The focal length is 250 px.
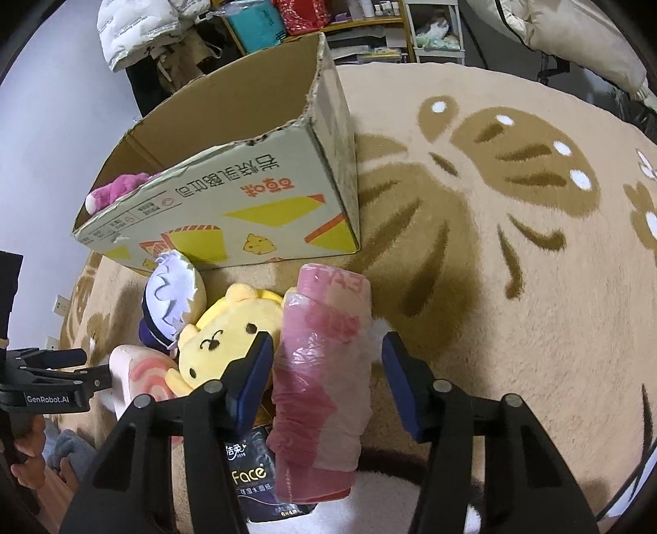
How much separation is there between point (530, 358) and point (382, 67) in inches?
17.45

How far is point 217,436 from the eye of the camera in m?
0.054

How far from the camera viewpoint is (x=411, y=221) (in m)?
0.171

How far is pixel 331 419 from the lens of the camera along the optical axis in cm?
10.8

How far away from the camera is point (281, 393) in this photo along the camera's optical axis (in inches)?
4.48

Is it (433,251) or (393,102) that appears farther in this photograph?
(393,102)

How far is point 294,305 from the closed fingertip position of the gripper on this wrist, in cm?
2.7

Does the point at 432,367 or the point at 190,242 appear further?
the point at 190,242

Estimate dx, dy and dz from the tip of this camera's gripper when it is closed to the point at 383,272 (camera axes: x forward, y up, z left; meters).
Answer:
(0.034, 0.036, -0.035)

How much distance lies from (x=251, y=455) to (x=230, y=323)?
8.2 centimetres

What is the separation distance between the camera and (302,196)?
4.68 inches

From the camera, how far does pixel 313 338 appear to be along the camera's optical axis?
12.1 centimetres

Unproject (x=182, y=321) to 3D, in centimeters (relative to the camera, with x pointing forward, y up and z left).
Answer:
(14.8, -3.3, 9.7)

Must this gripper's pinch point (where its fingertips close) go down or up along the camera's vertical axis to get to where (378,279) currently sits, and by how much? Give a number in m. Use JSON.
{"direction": "up", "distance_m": 0.032}

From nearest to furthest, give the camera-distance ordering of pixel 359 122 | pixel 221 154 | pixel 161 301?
pixel 221 154
pixel 161 301
pixel 359 122

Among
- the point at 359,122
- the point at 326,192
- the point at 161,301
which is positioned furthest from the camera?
the point at 359,122

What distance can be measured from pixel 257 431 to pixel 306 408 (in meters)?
0.047

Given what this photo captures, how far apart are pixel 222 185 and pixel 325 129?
0.054m

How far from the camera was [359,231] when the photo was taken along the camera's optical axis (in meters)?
0.173

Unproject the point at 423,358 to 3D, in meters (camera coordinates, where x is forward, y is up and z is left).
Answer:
(0.134, -0.050, -0.056)

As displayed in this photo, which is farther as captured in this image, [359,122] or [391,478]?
[359,122]

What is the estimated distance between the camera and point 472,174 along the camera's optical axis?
0.558 ft

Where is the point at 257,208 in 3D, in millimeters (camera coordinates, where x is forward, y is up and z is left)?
(126, 34, 37)

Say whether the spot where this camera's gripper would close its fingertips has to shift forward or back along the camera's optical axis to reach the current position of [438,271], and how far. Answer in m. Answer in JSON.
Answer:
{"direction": "forward", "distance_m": 0.023}

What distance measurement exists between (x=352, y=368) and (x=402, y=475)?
0.254 feet

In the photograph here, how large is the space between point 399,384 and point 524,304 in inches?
4.23

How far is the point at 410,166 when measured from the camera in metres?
0.191
